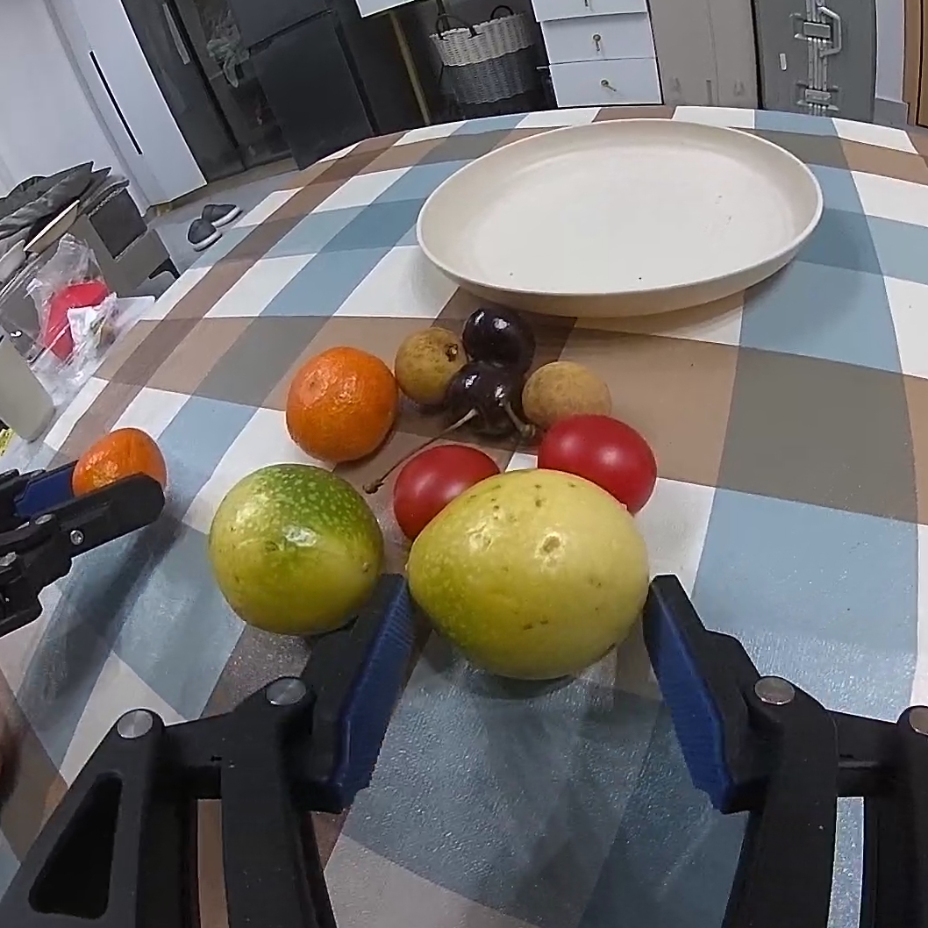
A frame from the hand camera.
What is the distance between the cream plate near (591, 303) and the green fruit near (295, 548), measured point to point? 120 mm
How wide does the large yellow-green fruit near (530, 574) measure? 45 mm
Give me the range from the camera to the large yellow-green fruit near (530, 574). 96 mm
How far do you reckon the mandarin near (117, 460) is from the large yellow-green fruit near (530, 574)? 170 mm
